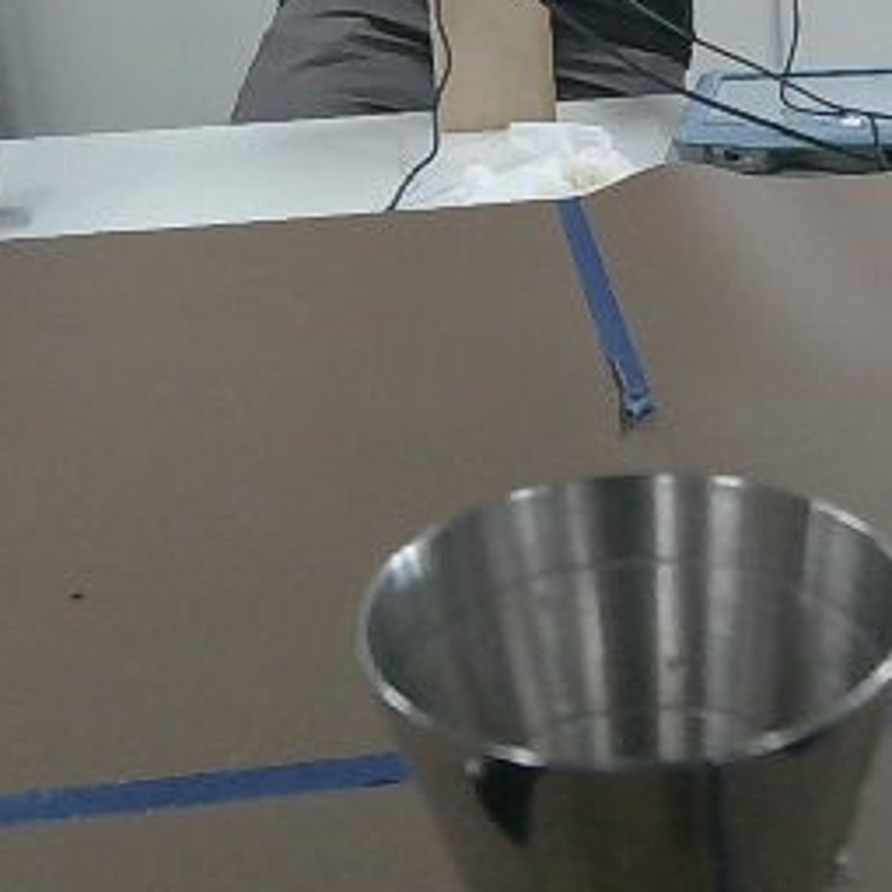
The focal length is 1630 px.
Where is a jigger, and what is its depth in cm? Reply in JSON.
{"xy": [634, 673], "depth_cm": 16.0}
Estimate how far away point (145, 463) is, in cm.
46.2
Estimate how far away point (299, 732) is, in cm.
32.8
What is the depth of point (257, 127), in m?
1.344
